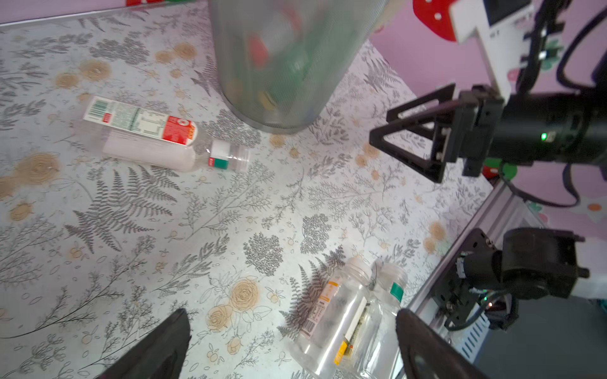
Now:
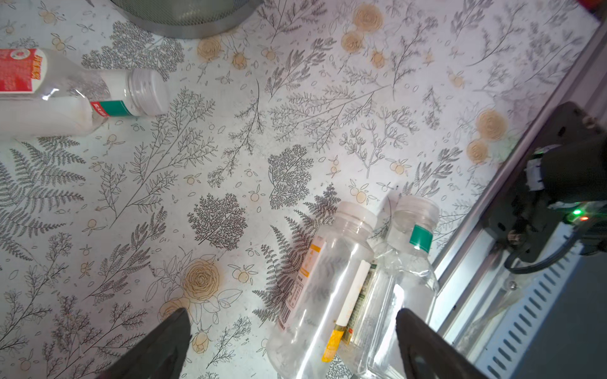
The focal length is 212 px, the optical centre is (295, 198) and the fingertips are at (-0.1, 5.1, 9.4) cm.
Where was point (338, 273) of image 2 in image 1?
[349, 301]
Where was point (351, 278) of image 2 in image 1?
[356, 307]
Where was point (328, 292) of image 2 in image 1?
[342, 313]
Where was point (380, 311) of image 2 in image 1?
[371, 336]
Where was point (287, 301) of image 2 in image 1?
[311, 318]
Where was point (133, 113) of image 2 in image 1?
[227, 168]
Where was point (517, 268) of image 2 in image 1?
[452, 328]
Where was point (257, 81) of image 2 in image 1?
[303, 168]
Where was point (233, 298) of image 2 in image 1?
[264, 313]
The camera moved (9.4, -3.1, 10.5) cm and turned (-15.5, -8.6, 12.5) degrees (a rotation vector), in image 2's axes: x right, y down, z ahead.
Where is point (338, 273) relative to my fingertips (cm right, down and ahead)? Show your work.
Match in image 1: (349, 301)
Lens distortion: small
Corrected for the turn = (349, 301) rotated by (15.5, 8.6, -12.5) degrees = (393, 224)
Parallax in x = 393 − 338 = 55 px
Pixels from centre = 393 − 295 = 98 px
Depth = (focal length × move right − pixels from centre × move ahead) / parallax = (212 × 9.4 − 98 × 10.5) / 55 = (1992.8 − 1029) / 55 = 963.8 / 55 = 17.5 cm
Right of the camera ≈ 3.6 cm
Down from the camera ≈ 5.7 cm
Offset = (right, down, depth) − fingertips = (3.6, 5.7, 17.5) − (-0.1, 5.1, 9.4) = (3.7, 0.6, 8.1) cm
Between the fingers? no
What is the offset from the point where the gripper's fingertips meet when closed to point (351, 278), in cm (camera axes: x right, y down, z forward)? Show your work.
Match in image 1: (356, 307)
Lens distortion: small
Corrected for the turn = (356, 307) rotated by (15.5, 8.6, -12.5) degrees = (401, 228)
Parallax in x = 401 − 351 = 50 px
Pixels from centre = 401 − 295 = 106 px
Depth = (focal length × move right − pixels from centre × move ahead) / parallax = (212 × 9.4 − 106 × 10.5) / 50 = (1992.8 − 1113) / 50 = 879.8 / 50 = 17.6 cm
Right of the camera ≈ 4.7 cm
Down from the camera ≈ 6.2 cm
Offset = (right, down, depth) − fingertips = (4.7, 6.2, 17.6) − (-0.1, 5.1, 9.4) = (4.8, 1.1, 8.2) cm
Between the fingers? no
